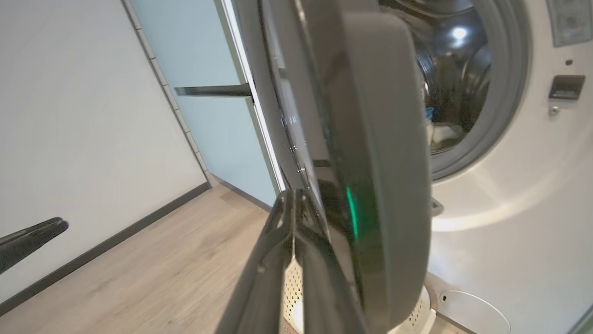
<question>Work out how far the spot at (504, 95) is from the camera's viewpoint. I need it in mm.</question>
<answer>~233mm</answer>
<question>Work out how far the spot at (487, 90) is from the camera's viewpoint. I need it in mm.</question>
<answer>~240mm</answer>
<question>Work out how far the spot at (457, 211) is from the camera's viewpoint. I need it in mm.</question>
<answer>~332mm</answer>
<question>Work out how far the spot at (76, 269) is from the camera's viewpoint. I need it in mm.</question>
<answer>~899mm</answer>
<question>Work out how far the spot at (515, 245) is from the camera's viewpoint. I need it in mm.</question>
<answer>~282mm</answer>
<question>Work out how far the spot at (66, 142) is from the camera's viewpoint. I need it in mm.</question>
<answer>~918mm</answer>
